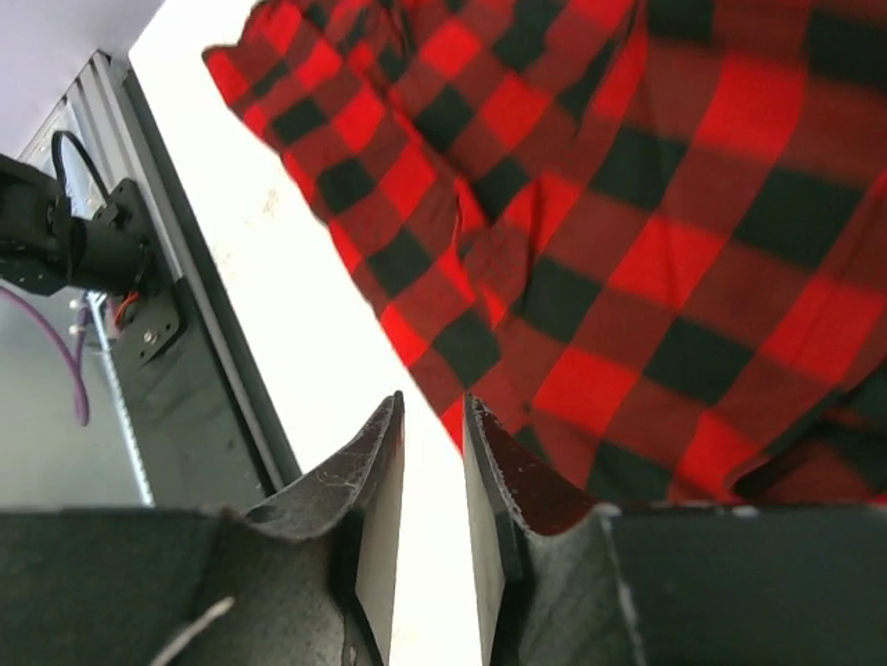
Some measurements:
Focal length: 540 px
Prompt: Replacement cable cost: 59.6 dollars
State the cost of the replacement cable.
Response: The replacement cable costs 59.6 dollars.

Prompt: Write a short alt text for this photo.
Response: Gripper fingers near a wrinkled red and black checked cloth on a white surface.

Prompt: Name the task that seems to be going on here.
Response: Handling or folding cloth

Prompt: how far in front of the tool tip is the spot at x=624, y=236, along the approach
I need it in meters.
Response: 0.136 m

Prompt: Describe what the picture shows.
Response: A gripper's two dark fingers point toward a rumpled red and black checked cloth on a white surface, with a metal rail, dark mechanical parts and a purple cable at the left.

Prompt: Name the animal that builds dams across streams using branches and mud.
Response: The beaver

